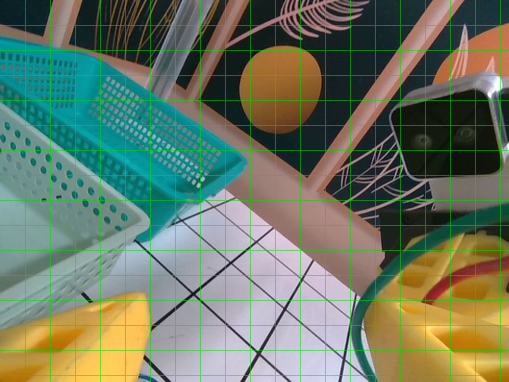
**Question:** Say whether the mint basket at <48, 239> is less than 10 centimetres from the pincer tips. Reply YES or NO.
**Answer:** NO.

